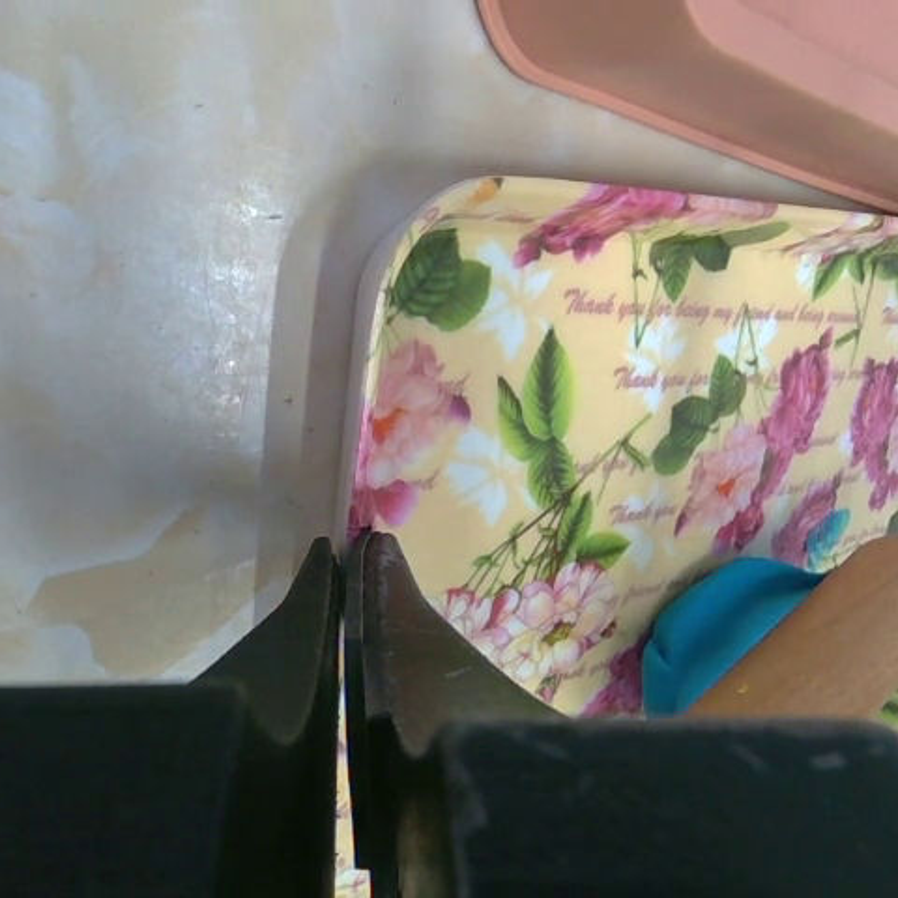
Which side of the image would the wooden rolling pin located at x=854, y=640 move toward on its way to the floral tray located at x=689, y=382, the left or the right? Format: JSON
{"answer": "left"}
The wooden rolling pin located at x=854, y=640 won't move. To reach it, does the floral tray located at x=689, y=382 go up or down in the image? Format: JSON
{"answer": "down"}
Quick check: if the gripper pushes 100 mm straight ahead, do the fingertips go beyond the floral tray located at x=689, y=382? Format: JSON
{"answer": true}
